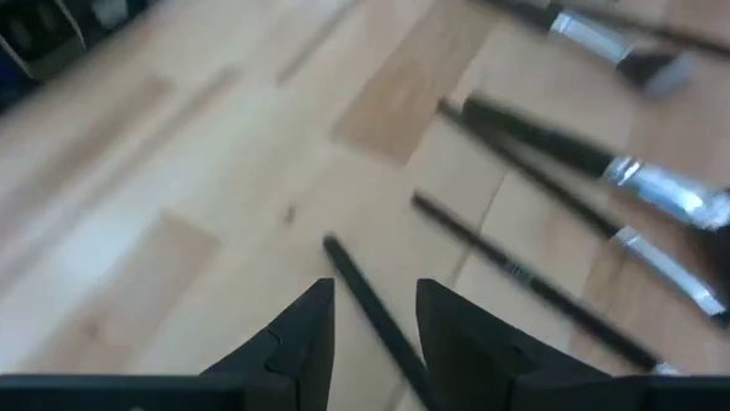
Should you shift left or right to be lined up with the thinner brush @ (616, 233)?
right
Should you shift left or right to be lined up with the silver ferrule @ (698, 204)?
right
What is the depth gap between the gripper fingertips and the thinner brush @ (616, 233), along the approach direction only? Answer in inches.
2.2
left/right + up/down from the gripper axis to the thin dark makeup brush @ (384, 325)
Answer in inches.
right by 0.3; down by 1.3
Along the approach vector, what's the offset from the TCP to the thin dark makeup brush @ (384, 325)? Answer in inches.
1.2
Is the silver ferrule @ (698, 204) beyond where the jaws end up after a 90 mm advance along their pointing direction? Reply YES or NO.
NO
